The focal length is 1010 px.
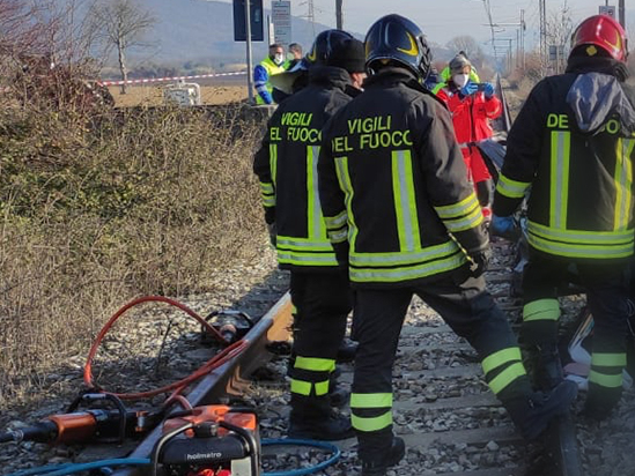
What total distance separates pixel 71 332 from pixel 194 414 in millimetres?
3130

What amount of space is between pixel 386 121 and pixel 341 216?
585mm

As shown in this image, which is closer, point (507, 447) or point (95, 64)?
point (507, 447)

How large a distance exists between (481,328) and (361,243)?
691 mm

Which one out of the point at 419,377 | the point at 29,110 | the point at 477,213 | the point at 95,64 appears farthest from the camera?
the point at 95,64

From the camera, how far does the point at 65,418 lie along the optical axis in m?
4.87

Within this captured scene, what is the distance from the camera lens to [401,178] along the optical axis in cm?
454

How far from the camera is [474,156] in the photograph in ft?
34.3

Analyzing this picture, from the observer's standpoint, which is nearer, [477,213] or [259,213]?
[477,213]

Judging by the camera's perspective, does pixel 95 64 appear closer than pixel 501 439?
No

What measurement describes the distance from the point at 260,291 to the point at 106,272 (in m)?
1.58

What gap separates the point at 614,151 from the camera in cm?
483

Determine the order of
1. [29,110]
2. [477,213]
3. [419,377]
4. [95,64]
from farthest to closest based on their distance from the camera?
1. [95,64]
2. [29,110]
3. [419,377]
4. [477,213]

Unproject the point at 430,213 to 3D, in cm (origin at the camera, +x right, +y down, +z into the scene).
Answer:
(52, -11, 459)

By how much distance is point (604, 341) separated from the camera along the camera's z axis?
16.2 feet

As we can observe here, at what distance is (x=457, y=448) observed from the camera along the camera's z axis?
489 cm

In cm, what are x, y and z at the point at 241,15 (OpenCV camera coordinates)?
(-163, -477, 2163)

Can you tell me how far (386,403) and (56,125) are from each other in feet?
21.4

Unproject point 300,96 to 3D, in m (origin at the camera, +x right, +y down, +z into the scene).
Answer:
(-0.09, -0.73, 5.16)

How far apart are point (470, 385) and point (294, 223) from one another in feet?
5.01

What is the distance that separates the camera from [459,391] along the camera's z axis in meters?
5.80

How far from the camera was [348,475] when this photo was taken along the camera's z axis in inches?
187

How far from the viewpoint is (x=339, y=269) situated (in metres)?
5.12
